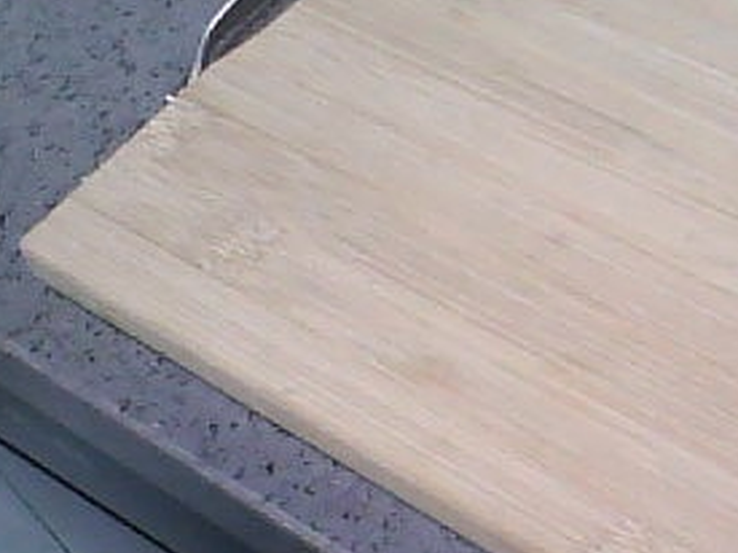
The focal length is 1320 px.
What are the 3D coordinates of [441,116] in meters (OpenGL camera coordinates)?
(0.021, 0.046, -0.379)

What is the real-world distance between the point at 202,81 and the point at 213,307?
0.263 ft

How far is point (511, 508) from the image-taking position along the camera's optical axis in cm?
30.6

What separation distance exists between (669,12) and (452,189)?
9.2 cm

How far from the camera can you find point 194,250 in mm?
363

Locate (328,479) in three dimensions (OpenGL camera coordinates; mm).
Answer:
(-10, -51, -333)

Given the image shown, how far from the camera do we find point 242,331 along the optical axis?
346 millimetres

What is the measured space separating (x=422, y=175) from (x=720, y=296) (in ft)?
0.29

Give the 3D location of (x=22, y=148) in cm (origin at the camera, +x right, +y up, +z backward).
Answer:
(-10.2, 3.8, -41.4)

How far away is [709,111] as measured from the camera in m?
0.37

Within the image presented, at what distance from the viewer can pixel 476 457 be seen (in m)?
0.32

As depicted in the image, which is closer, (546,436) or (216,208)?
(546,436)

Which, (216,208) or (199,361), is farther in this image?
(216,208)

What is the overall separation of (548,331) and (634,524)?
0.06 m

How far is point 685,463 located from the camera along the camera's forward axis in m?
0.30

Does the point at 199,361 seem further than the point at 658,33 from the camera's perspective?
No

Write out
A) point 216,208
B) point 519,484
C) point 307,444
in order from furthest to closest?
point 216,208, point 307,444, point 519,484

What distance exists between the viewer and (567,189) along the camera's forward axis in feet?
1.17

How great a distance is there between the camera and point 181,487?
35.8cm

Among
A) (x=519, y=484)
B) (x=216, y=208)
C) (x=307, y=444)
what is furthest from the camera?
(x=216, y=208)

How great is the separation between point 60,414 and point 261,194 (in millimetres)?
83

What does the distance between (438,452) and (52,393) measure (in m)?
0.12

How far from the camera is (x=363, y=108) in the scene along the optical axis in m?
0.38
